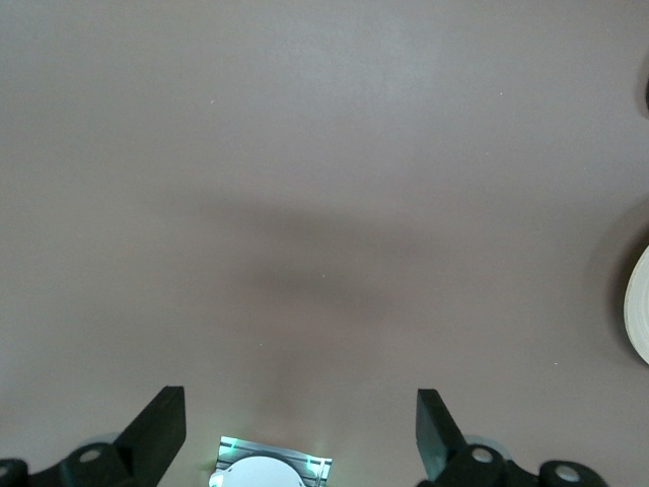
depth from camera for point column 595, row 458
(Unit: inches)
=> 26 in
Straight-line distance, point column 317, row 94 to point column 593, row 351 (inches)?
=> 22 in
Any idea how far point column 54, row 263 is from point column 394, row 222 (inches)?
=> 20 in
